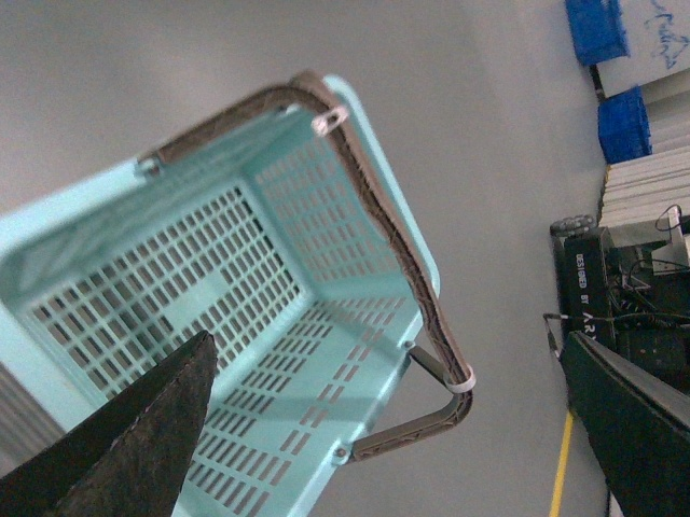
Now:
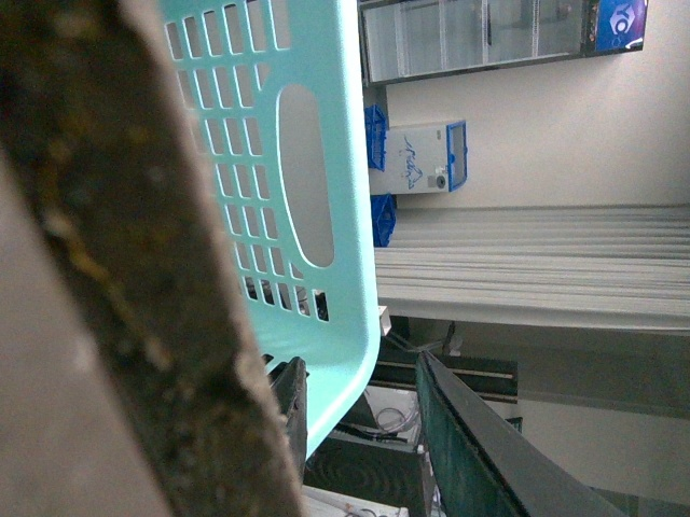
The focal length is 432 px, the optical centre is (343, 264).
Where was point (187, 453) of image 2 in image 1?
moved
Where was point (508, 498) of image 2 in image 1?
on the gripper
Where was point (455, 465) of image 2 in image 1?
on the gripper
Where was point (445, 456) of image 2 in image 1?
on the gripper
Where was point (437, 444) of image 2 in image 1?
on the gripper
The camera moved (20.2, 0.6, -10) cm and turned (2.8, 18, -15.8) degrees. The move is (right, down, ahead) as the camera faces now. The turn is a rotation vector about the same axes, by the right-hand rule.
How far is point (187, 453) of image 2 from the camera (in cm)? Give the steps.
In image 1: it moved, so can't triangulate
Depth by eye ~ 4.8 cm
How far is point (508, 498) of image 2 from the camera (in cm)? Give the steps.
In image 1: it moves with the camera, so can't triangulate
Depth by eye ~ 5.8 cm
